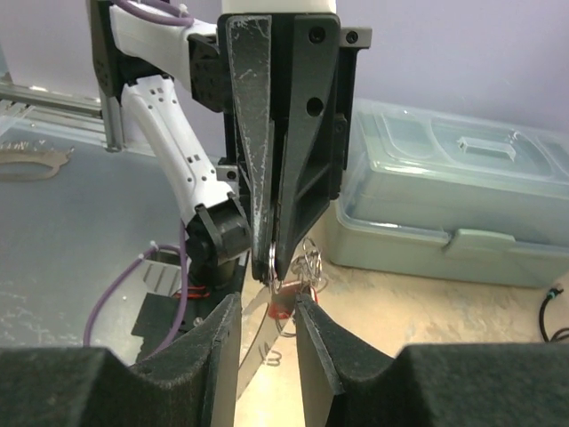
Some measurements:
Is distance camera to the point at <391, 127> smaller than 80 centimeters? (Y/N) Y
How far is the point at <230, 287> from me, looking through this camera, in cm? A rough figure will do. Along the camera's viewing axis, the point at <230, 287> is 57 centimeters out.
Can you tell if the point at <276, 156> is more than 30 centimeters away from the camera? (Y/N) N
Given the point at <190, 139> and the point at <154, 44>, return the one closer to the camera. From the camera's viewpoint, the closer of the point at <190, 139> and the point at <154, 44> is the point at <154, 44>.
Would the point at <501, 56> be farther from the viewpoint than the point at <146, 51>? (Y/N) Y
